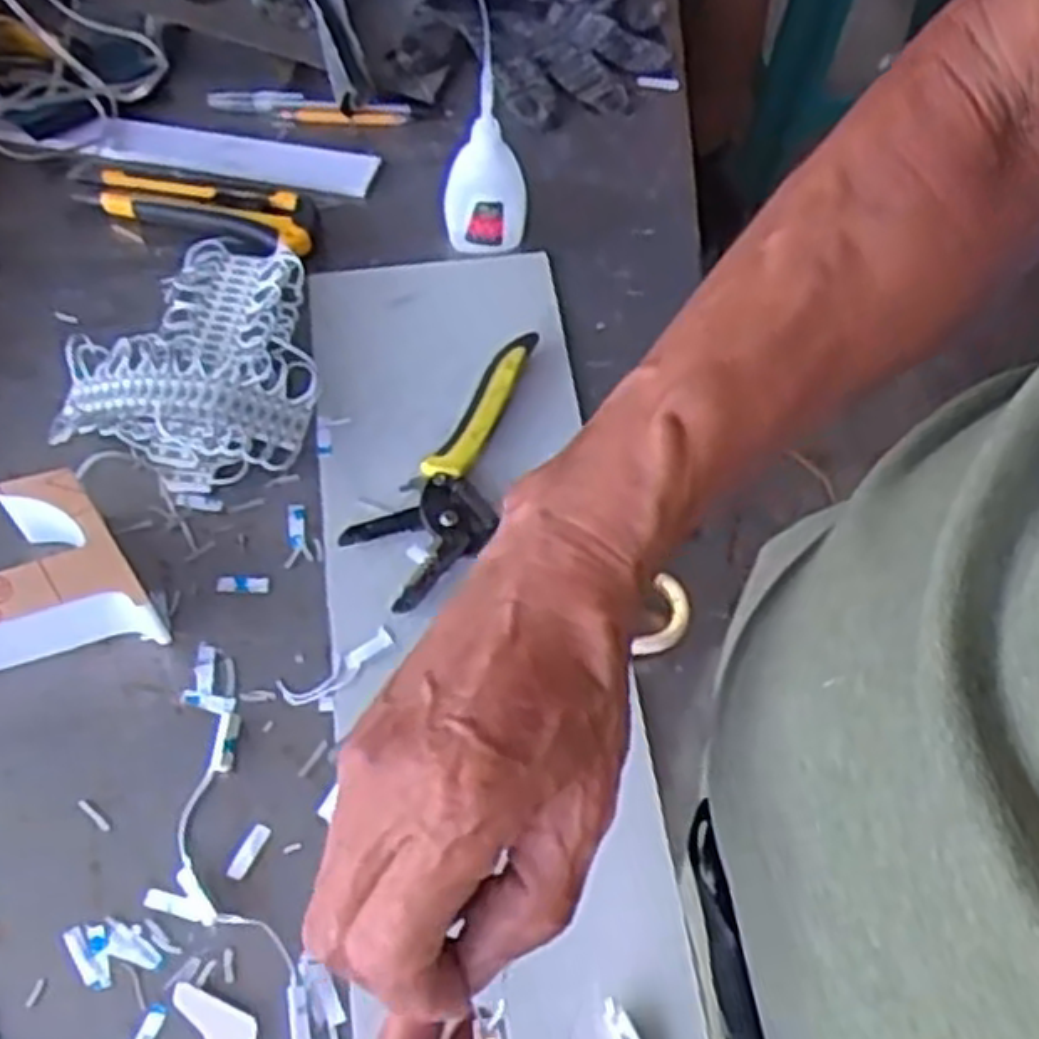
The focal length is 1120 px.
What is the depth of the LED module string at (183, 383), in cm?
60.3
